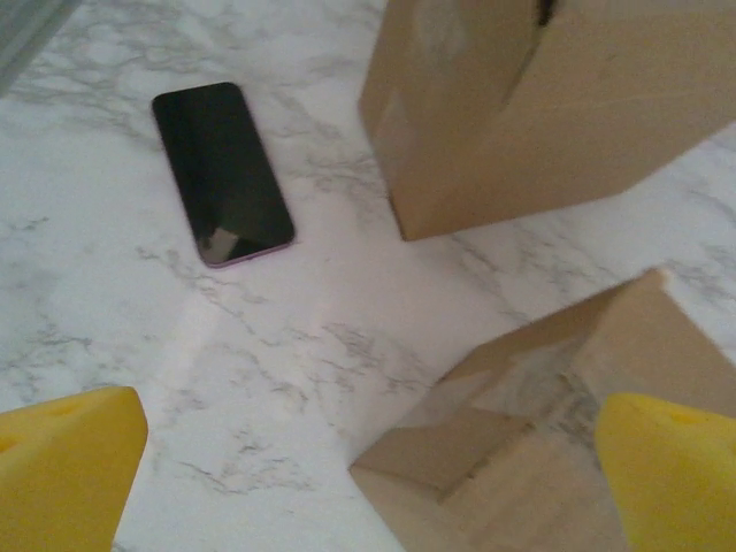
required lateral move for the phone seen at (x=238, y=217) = left
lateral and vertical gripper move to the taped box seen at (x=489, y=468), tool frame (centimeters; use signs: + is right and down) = (4, 6)
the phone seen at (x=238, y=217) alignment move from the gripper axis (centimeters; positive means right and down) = (-10, 5)
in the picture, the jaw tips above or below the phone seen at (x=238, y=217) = below
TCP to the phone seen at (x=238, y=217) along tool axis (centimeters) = 23
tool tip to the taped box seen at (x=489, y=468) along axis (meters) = 0.03
